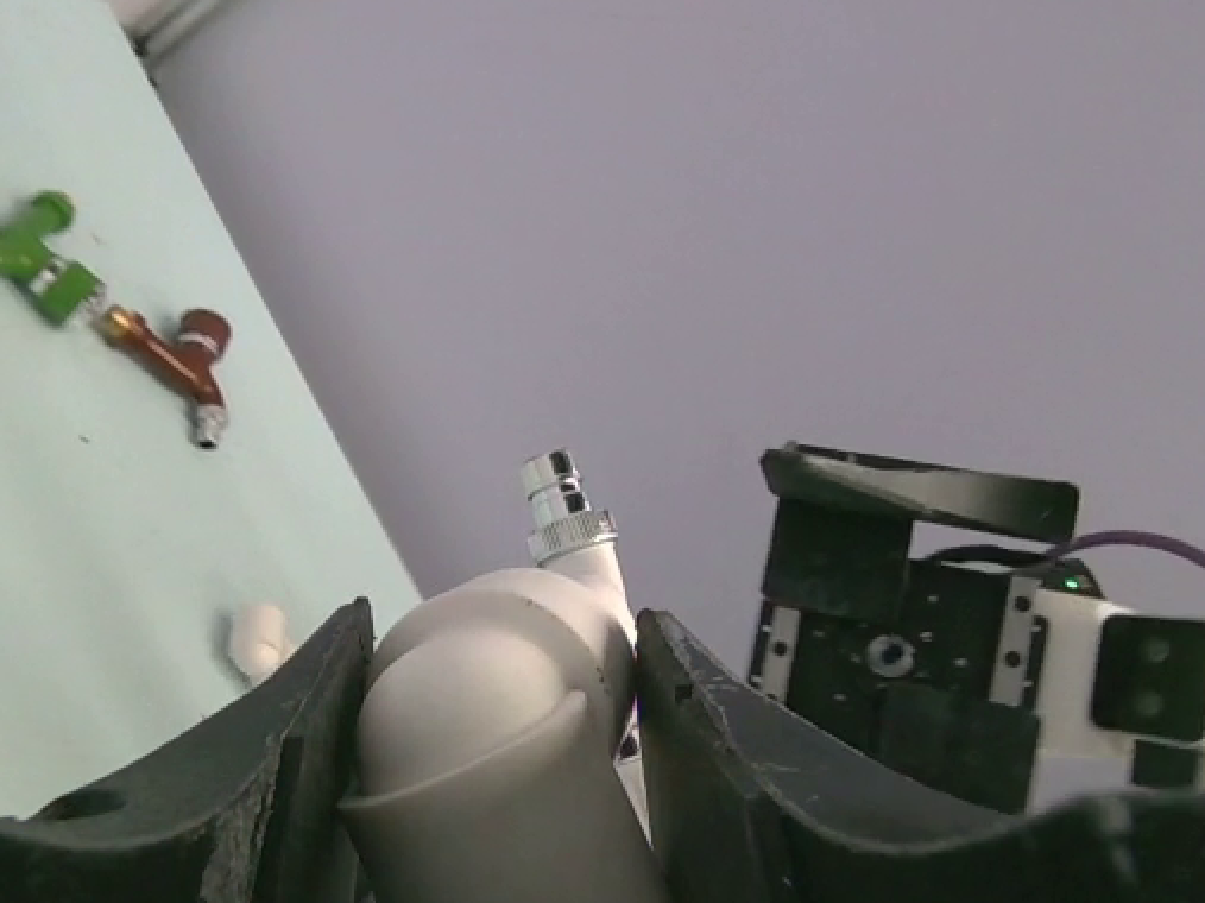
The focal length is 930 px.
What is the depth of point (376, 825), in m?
0.112
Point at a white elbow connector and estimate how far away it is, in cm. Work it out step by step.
Location: (490, 818)
Edge pixels: (344, 814), (617, 777)
Apparent size = sqrt((617 - 344)^2 + (814 - 777)^2) = 275 px
Actual size ≈ 3.4 cm
Depth = focal length * actual size / apparent size = 930 * 3.4 / 275 = 11.5 cm
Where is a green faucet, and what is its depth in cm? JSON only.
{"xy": [8, 250], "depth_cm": 55.7}
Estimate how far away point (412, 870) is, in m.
0.112
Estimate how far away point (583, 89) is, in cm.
76.9
